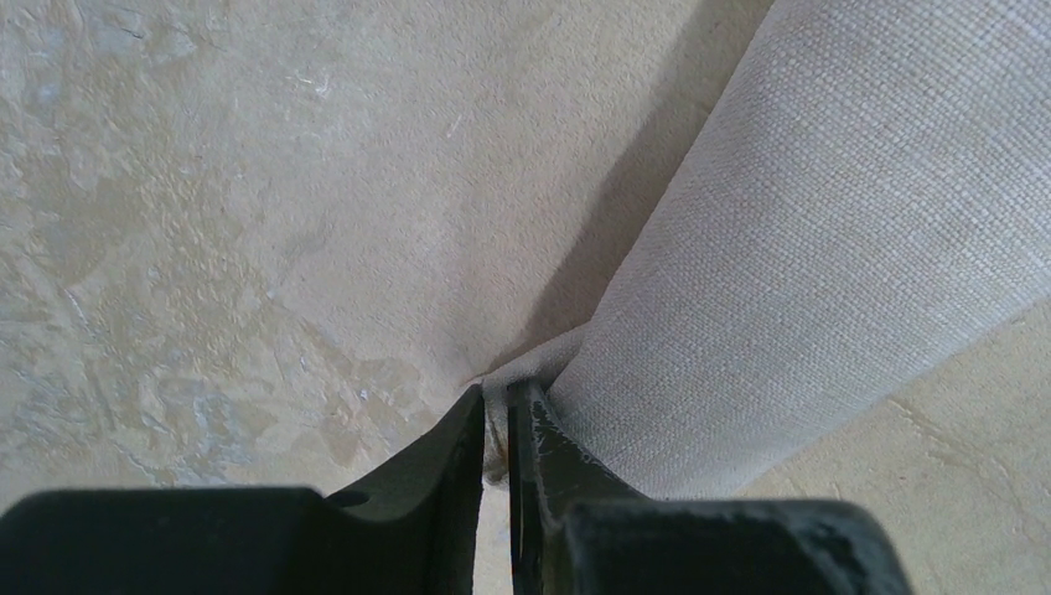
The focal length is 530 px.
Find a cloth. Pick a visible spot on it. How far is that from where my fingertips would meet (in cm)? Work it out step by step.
Where the fingertips would meet: at (505, 393), depth ≈ 14.8 cm
Cloth: at (840, 248), depth ≈ 9.9 cm
Forward = object depth − fingertip depth = 9.9 − 14.8 = -4.9 cm
Right of the fingertips ≈ 6.5 cm
Down from the fingertips ≈ -3.5 cm
Total distance = √(forward² + right² + down²) = √((-4.9)² + 6.5² + (-3.5)²) = 8.9 cm
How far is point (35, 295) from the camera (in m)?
0.15
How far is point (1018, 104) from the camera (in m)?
0.08
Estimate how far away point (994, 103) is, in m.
0.08
